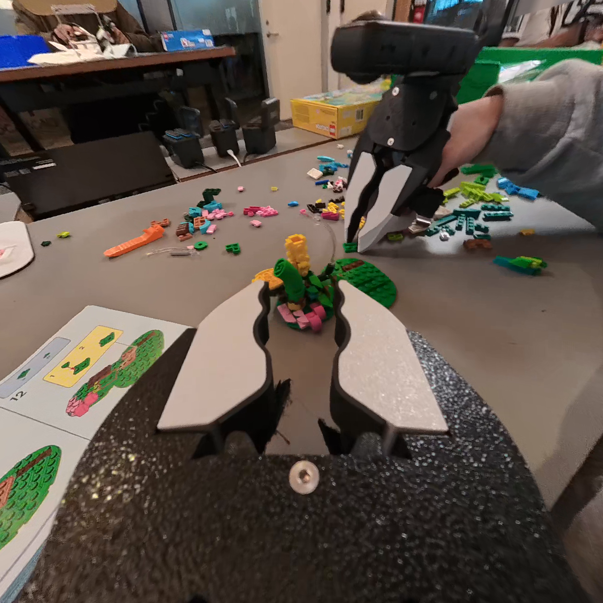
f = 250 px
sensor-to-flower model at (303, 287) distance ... 205 mm.
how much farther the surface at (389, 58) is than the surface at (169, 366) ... 89 mm.
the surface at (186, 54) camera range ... 1248 mm.
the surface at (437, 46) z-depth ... 178 mm.
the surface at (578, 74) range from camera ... 208 mm.
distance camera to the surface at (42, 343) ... 221 mm.
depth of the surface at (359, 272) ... 249 mm.
